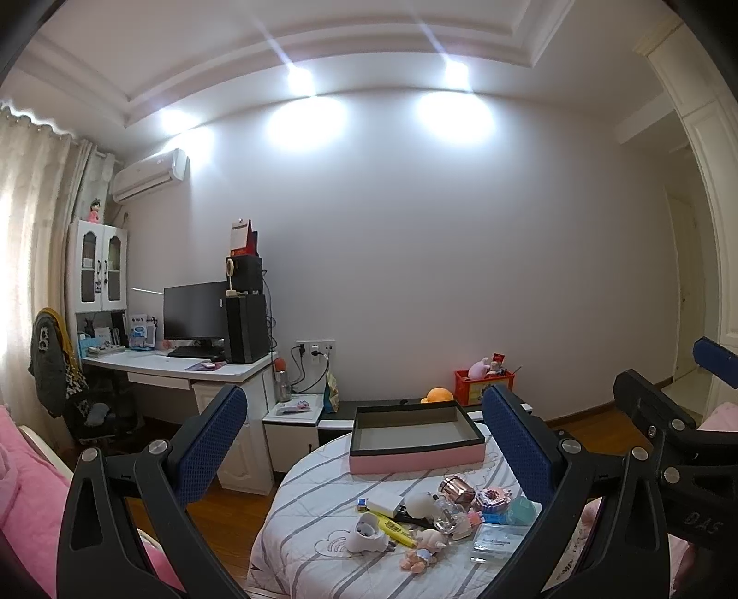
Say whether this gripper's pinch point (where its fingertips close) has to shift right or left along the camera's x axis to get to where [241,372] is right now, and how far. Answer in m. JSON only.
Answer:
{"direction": "left", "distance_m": 0.567}

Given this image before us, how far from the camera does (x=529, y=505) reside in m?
0.284

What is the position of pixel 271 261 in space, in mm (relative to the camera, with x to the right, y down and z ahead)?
(-572, -262, 1721)

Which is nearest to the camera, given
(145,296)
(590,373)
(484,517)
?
(484,517)

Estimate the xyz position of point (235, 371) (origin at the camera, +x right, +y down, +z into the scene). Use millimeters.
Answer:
(-606, 325, 1246)

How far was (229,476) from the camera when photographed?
1.218 meters

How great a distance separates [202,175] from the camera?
1.747 metres

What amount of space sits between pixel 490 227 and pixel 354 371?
1.249m

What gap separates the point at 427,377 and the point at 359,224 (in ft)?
3.368

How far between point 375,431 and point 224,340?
104.5cm

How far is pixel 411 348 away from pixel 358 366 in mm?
340

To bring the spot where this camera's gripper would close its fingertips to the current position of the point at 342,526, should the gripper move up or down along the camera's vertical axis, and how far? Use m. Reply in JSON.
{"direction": "down", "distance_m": 0.311}

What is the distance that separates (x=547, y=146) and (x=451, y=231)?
1166 millimetres

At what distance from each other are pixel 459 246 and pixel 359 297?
691 millimetres

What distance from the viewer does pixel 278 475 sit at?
1.365 m

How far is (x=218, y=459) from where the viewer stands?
82 millimetres

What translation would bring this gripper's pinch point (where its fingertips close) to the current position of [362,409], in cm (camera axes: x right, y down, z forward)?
(0.1, 24.9, 59.6)

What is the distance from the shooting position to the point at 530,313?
1643mm

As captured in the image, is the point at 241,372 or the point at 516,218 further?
the point at 516,218

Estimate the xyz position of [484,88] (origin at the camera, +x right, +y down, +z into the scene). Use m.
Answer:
(0.924, -1.631, 1.549)

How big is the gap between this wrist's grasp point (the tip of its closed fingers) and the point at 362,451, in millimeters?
448

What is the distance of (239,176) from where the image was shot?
68.05 inches

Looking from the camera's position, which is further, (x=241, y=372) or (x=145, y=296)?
(x=145, y=296)

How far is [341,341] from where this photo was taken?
1.705 m

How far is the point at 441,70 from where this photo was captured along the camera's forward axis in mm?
1414

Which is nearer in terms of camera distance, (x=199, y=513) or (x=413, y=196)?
(x=199, y=513)

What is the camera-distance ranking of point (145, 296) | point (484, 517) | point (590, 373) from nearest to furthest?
point (484, 517) < point (590, 373) < point (145, 296)
